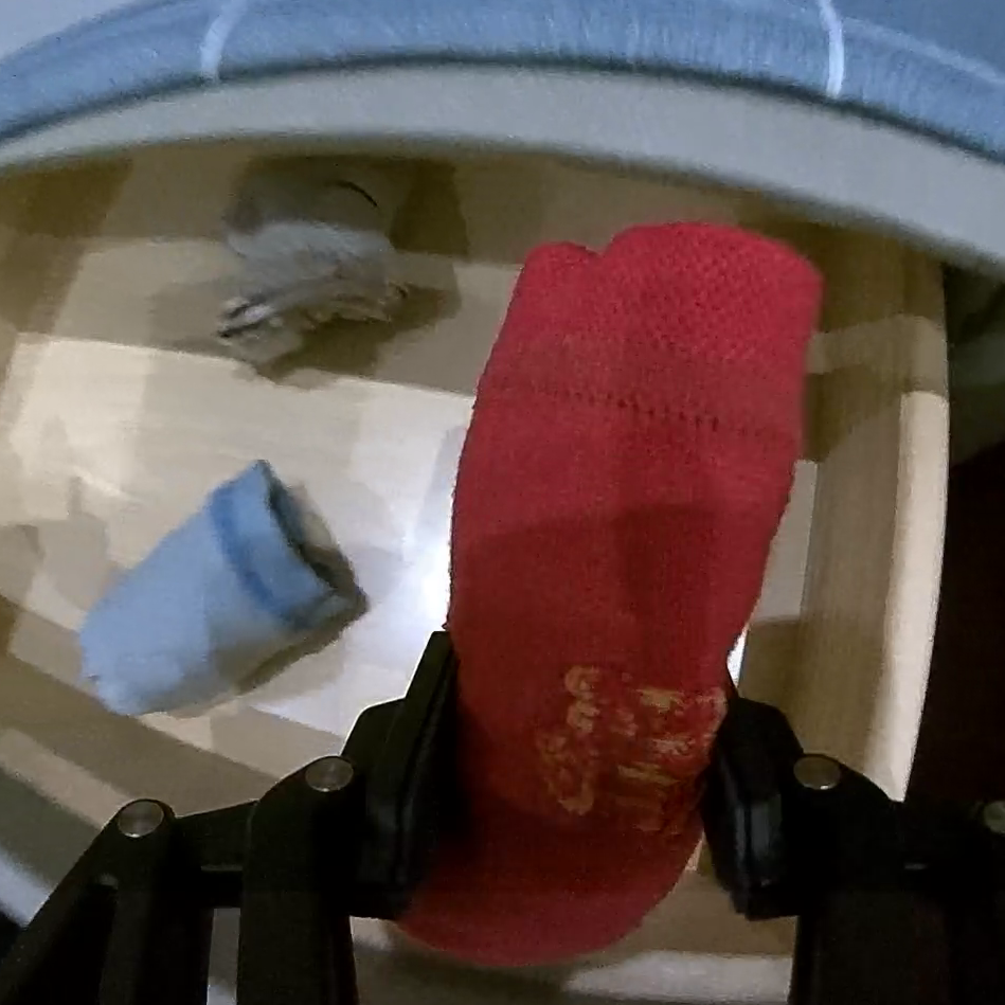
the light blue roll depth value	17 centimetres
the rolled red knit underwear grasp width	4 centimetres
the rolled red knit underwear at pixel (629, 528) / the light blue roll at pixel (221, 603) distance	15 centimetres
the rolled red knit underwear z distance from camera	7 centimetres
